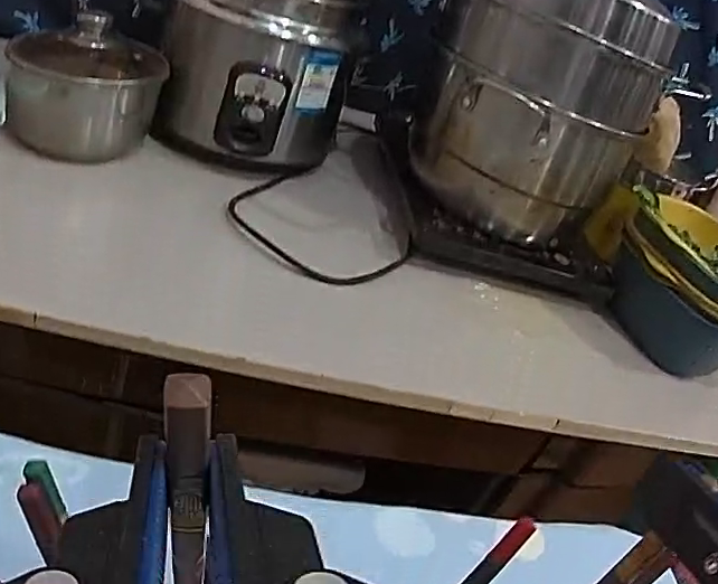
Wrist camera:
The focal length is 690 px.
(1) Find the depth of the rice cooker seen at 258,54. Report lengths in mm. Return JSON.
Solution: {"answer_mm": 708}
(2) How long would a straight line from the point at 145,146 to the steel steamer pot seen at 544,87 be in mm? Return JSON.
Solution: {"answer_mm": 464}
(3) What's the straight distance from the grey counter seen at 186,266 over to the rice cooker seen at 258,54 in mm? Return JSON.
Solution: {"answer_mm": 259}
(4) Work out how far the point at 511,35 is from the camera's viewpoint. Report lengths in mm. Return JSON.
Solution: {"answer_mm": 669}
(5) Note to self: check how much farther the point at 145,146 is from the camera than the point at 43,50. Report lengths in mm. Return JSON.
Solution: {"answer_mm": 131}
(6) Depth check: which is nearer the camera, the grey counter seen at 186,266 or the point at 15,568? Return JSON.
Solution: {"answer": "point at 15,568"}
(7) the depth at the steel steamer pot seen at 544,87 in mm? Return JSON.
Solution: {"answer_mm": 679}
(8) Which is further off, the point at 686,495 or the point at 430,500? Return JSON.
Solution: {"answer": "point at 430,500"}
